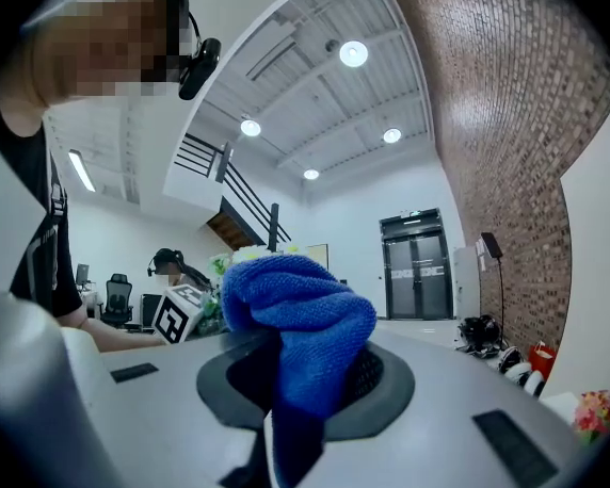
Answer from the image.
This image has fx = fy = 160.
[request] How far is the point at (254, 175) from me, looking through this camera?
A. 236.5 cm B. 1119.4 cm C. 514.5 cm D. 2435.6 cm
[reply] C
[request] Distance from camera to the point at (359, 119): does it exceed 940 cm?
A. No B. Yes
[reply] A
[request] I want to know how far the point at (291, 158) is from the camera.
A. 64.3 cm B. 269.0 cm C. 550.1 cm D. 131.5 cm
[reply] C
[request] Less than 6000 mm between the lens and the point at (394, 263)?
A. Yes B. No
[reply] A
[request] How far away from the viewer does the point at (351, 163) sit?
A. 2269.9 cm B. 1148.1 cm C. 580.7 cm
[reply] C
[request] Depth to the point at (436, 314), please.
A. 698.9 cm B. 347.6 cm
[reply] B
